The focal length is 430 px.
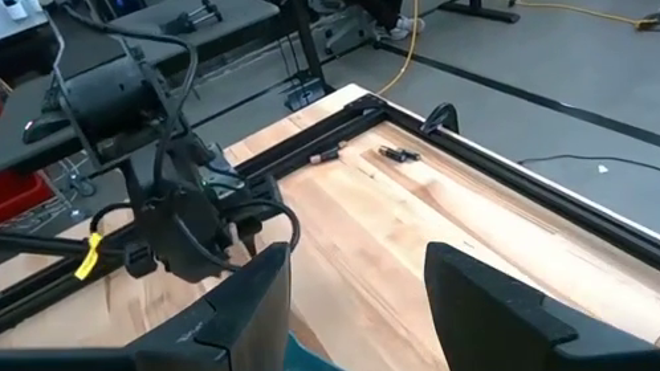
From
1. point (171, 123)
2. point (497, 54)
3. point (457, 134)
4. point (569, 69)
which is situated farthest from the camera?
point (497, 54)

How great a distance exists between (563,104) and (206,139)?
206.7 cm

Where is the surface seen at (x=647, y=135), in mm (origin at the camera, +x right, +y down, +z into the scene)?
(1358, -213, 1841)

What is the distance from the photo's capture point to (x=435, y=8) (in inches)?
143.66

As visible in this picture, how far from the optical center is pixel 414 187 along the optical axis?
62.7 centimetres

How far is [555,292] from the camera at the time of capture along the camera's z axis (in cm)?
44.5

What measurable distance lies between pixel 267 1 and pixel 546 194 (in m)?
0.882

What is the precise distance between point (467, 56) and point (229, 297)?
304.0 cm

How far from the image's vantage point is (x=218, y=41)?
102.9 cm

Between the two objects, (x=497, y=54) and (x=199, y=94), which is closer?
(x=497, y=54)

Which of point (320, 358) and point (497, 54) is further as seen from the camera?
point (497, 54)

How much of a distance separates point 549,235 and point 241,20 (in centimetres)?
86.5

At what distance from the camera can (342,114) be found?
808 millimetres

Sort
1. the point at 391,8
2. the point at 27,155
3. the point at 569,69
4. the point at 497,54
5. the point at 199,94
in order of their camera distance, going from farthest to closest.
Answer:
the point at 199,94
the point at 391,8
the point at 497,54
the point at 569,69
the point at 27,155

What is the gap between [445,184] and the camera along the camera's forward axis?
0.614 m

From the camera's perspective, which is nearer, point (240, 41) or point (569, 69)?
point (240, 41)

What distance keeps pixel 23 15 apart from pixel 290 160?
2.585m

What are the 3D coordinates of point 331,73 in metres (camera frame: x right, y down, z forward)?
(0.013, -0.828, 3.179)

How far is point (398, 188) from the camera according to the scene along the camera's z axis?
2.088 ft

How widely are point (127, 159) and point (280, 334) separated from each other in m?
0.303

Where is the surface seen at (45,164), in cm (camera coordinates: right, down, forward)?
(-67.4, -4.9, 100.2)

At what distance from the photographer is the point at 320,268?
0.555m

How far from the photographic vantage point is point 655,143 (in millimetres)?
1788
